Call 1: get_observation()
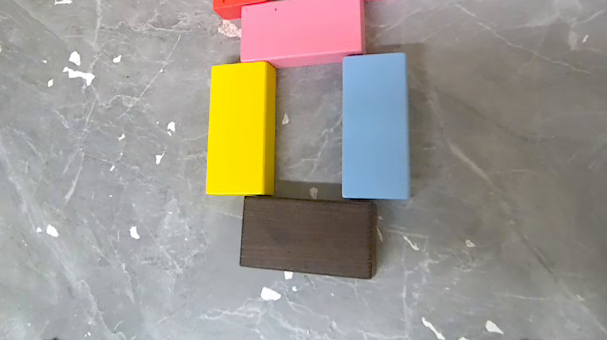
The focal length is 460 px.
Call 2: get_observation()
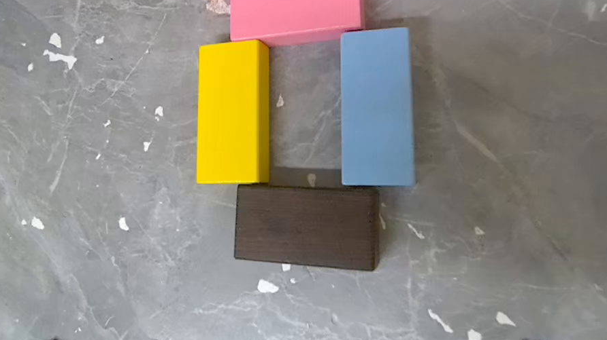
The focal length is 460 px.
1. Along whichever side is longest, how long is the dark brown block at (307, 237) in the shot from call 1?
0.058 meters
